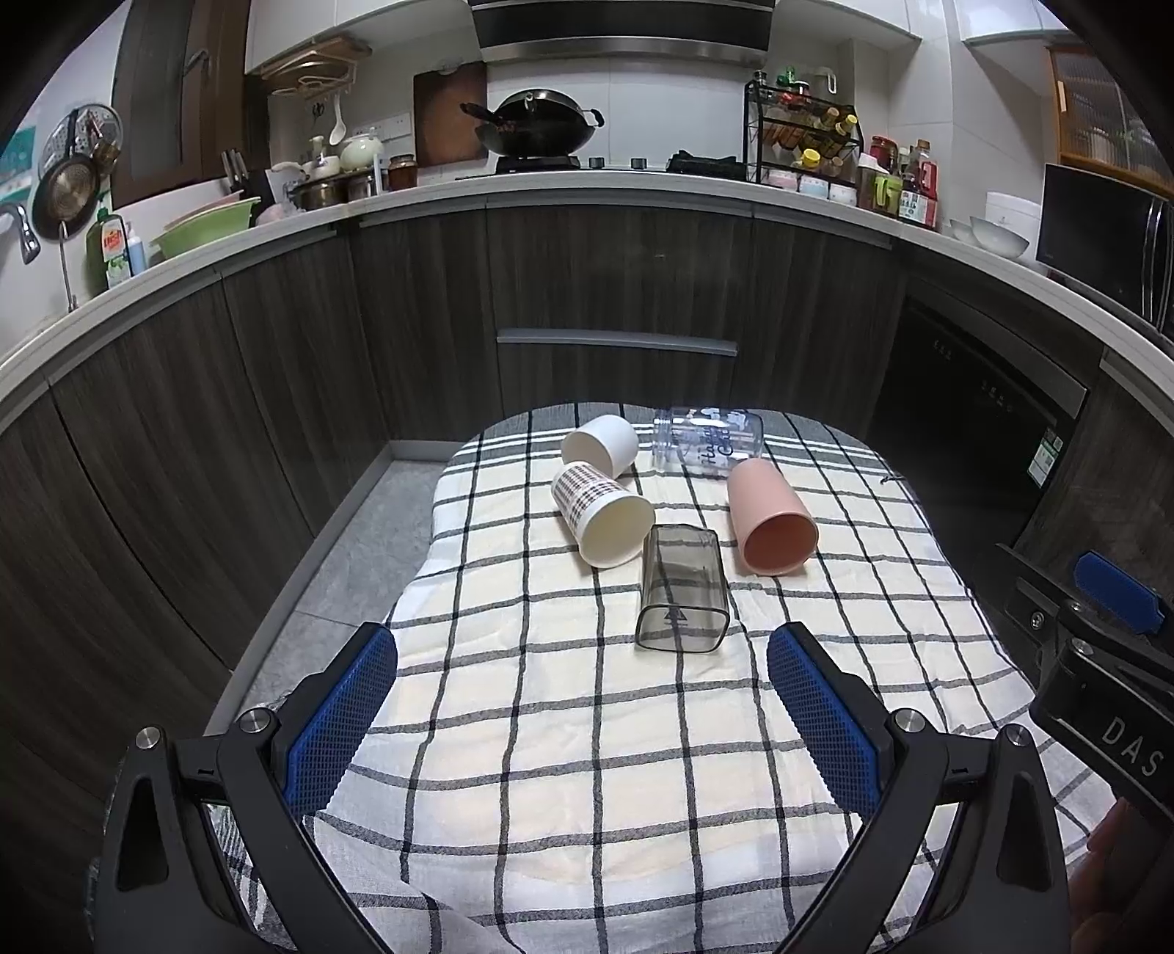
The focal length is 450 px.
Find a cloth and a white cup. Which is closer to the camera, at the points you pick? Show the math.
Cloth: pixel (548, 783), depth ≈ 25.2 cm
White cup: pixel (609, 521), depth ≈ 37.7 cm
Comparison: 25.2 < 37.7
Answer: cloth
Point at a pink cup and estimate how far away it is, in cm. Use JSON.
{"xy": [776, 531], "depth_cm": 39.9}
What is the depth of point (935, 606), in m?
0.34
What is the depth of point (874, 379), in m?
0.97
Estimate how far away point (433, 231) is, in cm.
90.2
